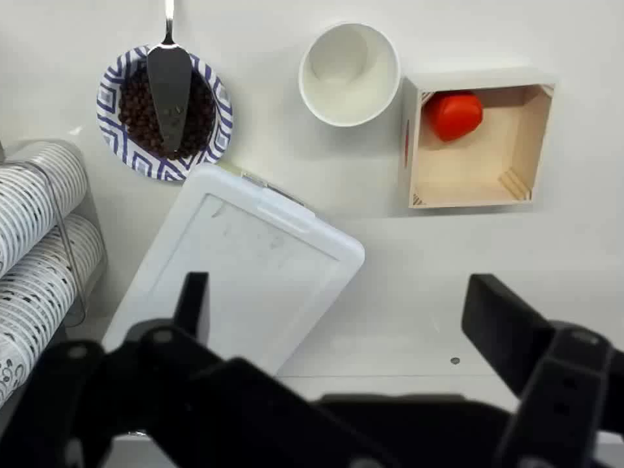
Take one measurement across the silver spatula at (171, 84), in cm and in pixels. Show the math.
Actual size: about 4.7 cm
Endpoints: (149, 88), (191, 81)
Apparent size = sqrt((191 - 149)^2 + (88 - 81)^2) = 43 px
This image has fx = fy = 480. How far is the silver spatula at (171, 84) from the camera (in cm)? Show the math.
Distance from the camera = focal length * actual size / apparent size = 480 * 4.7 / 43 = 52.5 cm
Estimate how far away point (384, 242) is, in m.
0.619
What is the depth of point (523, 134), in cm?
51.2
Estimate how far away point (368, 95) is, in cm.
46.1
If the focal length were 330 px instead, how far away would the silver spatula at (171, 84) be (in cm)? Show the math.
Distance from the camera = focal length * actual size / apparent size = 330 * 4.7 / 43 = 36.1 cm
